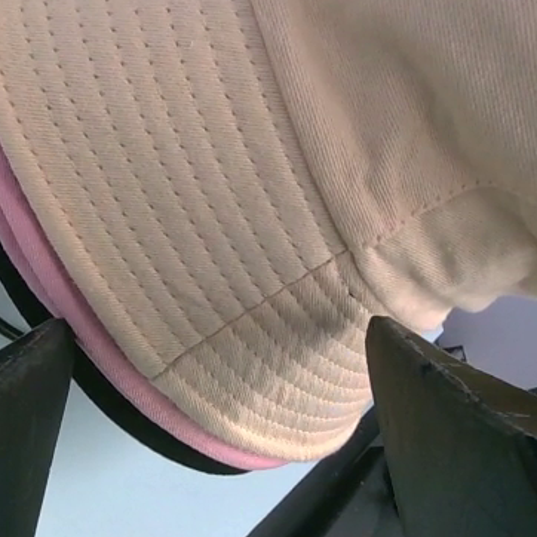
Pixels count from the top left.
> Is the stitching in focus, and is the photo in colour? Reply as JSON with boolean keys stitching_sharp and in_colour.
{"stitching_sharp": true, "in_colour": true}
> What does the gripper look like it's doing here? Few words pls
handling a stack of fabric hats
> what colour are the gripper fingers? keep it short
black / dark grey
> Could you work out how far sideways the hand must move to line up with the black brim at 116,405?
Left: 2.5 cm.
